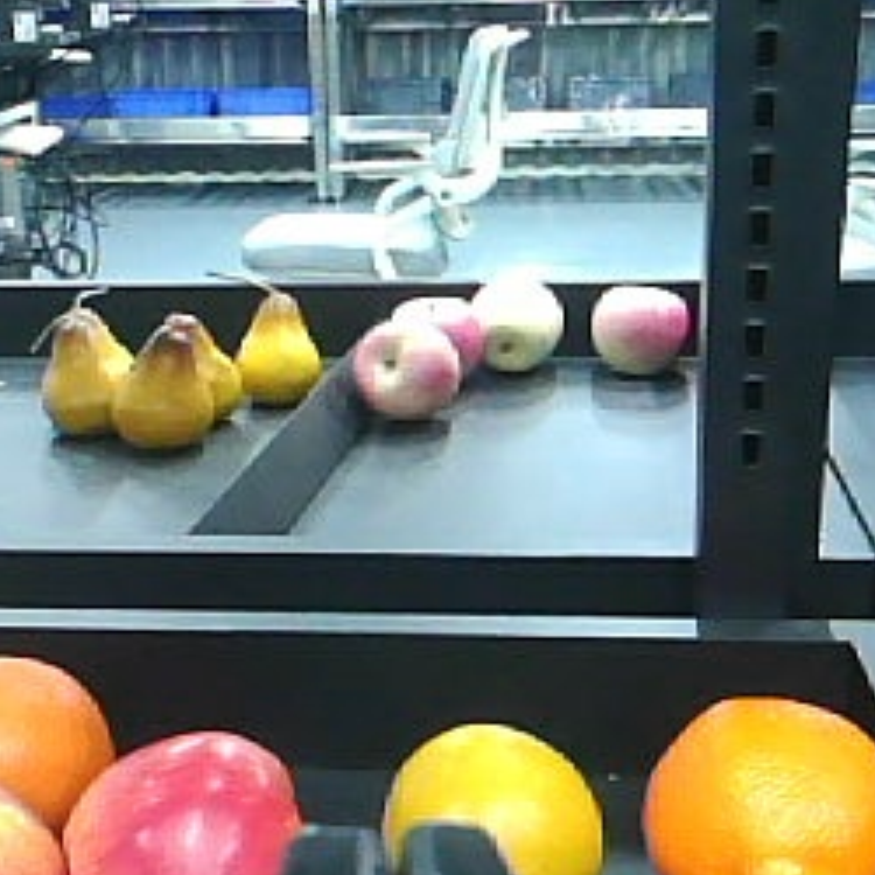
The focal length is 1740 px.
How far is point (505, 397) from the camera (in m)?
1.41
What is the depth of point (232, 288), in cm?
152.2
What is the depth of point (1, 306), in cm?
156.1
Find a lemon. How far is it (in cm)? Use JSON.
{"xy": [498, 778], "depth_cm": 62.8}
